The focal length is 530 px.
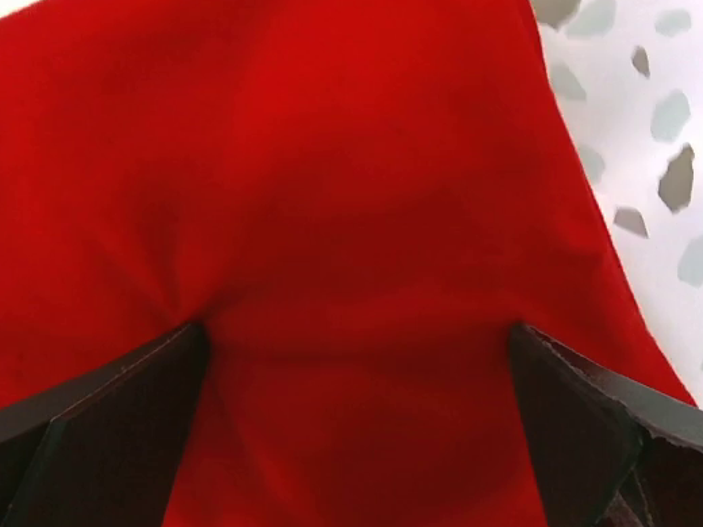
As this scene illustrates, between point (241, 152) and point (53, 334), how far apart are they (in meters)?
0.071

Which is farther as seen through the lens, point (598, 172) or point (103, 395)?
point (598, 172)

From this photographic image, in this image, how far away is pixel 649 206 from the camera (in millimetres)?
159

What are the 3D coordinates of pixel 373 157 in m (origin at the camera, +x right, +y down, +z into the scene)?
(0.006, -0.028, 0.139)

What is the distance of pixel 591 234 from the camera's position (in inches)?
5.59

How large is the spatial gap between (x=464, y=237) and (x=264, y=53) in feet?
0.236

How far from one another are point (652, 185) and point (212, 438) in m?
0.153

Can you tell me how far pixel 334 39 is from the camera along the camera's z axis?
13.6 cm

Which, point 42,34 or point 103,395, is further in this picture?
point 42,34

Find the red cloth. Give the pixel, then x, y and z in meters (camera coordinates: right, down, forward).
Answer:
(321, 123), at (-0.008, -0.037, 0.138)

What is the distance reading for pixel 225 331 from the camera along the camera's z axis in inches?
5.91

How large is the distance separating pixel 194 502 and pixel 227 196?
90 millimetres

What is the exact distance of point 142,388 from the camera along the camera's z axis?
0.113 m

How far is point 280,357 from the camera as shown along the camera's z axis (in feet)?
0.496

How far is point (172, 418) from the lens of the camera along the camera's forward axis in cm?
12.9

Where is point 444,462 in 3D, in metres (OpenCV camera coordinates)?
(0.028, 0.060, 0.158)

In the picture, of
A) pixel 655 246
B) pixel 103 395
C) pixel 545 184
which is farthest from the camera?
pixel 655 246

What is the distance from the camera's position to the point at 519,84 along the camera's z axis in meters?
0.136
